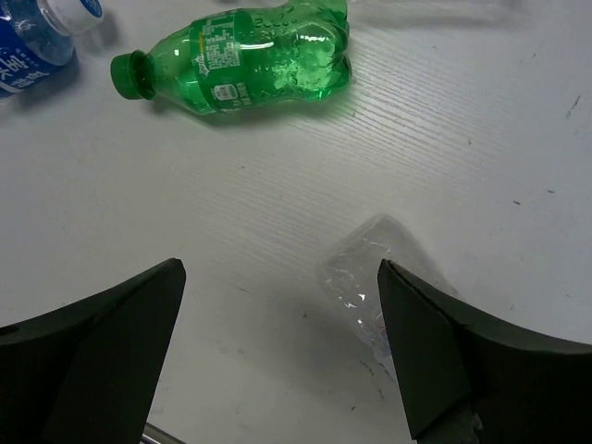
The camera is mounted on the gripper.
- To make the centring error on the blue-labelled bottle at (x=38, y=28) worse, should the camera be rotated left or right?
- right
- With the least rotation, the arm should get the blue label at (x=23, y=68) off the edge of the image. Should the camera yaw right or left?
- right
